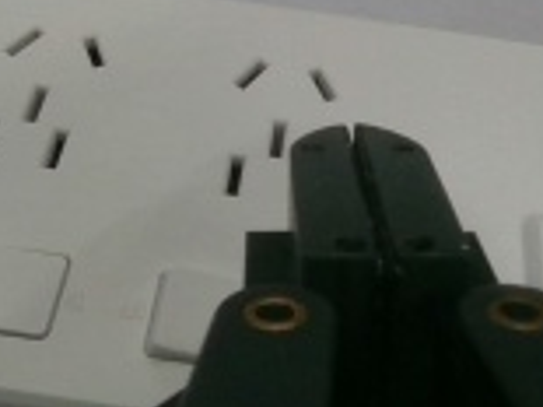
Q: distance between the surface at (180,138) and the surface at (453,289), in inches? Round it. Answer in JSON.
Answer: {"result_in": 3}
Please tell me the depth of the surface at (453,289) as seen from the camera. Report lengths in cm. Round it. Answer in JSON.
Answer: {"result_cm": 8}
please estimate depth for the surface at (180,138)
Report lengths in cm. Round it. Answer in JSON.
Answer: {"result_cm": 13}
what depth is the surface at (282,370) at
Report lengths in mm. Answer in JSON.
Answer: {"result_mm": 66}
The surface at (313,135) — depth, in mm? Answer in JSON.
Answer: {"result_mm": 127}
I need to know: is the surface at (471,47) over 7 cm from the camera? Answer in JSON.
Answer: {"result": true}
